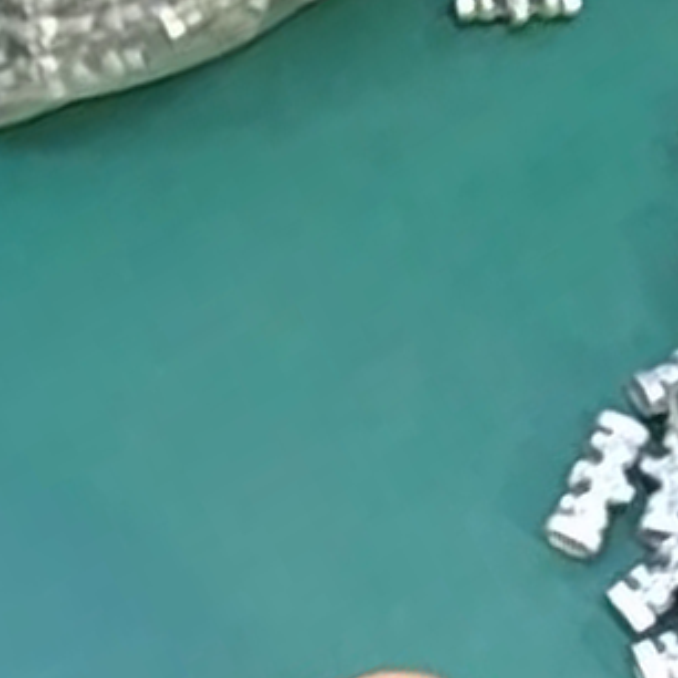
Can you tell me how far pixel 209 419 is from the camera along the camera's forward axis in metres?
0.342

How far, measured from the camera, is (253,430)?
1.119ft

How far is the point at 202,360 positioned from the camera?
1.144 feet

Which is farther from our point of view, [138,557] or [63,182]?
[63,182]

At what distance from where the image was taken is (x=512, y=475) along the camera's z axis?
33.7 centimetres

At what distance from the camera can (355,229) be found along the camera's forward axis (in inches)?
14.52

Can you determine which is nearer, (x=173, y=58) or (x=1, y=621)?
(x=1, y=621)

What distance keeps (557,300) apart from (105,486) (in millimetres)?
103

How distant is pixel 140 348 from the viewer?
1.147 feet

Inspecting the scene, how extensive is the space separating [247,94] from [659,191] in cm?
9.6

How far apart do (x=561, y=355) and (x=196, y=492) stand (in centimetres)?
8.2

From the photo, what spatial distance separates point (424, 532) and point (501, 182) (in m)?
0.091

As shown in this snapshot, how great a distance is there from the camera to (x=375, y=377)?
13.74 inches

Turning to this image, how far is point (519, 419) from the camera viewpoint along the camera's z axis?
0.344 meters

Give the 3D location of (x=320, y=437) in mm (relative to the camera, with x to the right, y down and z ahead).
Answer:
(-4, 20, 341)

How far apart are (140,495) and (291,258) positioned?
63mm

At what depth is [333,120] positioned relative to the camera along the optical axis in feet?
1.268

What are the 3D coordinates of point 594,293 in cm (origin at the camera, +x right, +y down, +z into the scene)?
(5.5, -1.0, 36.3)

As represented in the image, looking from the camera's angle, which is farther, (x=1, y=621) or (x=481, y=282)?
(x=481, y=282)

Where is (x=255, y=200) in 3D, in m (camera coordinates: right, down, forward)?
(-0.018, -0.030, 0.371)

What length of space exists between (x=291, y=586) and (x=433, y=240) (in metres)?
0.087
